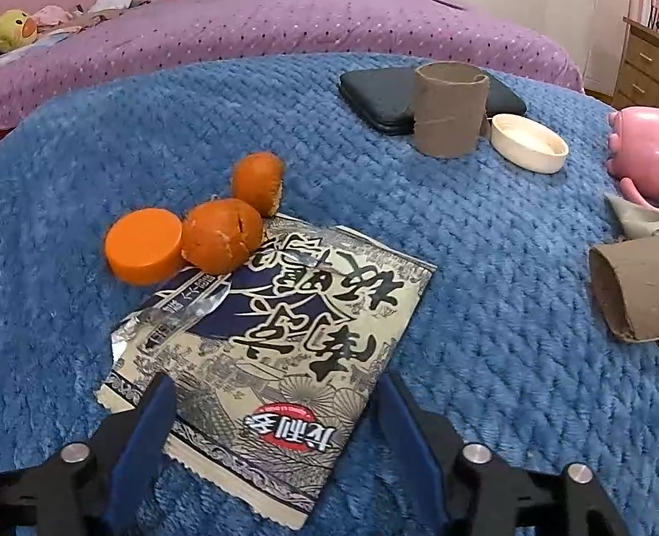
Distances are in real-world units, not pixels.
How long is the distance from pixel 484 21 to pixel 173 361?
117.8 centimetres

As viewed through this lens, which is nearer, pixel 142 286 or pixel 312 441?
pixel 312 441

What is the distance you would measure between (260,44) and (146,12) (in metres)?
1.110

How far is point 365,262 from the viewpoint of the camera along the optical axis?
153 millimetres

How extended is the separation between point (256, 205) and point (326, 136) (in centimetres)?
9.5

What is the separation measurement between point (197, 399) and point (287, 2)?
49.21 inches

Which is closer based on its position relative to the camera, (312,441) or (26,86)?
(312,441)

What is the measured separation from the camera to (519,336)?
0.457 feet

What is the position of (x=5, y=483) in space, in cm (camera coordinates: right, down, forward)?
(-6.8, 4.7, 4.9)

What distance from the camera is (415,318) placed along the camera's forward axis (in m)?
0.146

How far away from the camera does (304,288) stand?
144mm

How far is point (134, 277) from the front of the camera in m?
0.148

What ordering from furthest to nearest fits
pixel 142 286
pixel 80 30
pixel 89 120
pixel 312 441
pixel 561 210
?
pixel 80 30 > pixel 89 120 > pixel 561 210 > pixel 142 286 > pixel 312 441

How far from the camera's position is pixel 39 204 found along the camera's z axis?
0.186 metres

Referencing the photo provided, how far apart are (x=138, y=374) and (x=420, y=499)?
9.8cm

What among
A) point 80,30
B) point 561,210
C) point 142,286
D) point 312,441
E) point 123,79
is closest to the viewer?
point 312,441

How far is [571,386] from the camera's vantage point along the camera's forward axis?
122 millimetres

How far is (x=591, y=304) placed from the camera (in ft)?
0.497

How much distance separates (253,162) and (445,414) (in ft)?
0.453

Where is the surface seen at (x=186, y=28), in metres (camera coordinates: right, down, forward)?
(-0.333, -0.606, 0.769)

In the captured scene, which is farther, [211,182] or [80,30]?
[80,30]

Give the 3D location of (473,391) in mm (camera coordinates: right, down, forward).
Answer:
(52, 42, 123)

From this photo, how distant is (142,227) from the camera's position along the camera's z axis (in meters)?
0.160
